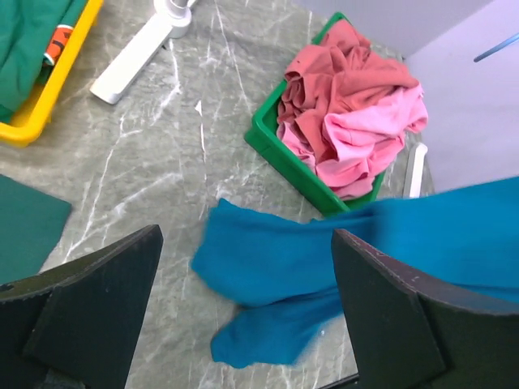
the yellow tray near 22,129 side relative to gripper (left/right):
left
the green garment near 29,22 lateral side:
left
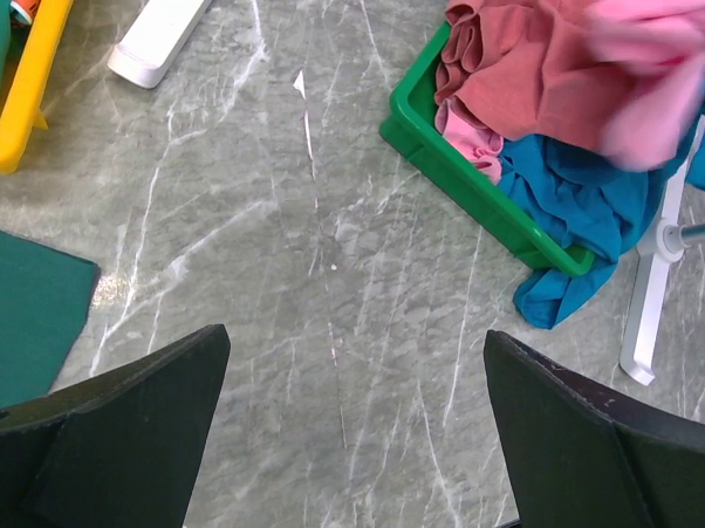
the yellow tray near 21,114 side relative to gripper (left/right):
left
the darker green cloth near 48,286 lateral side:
left
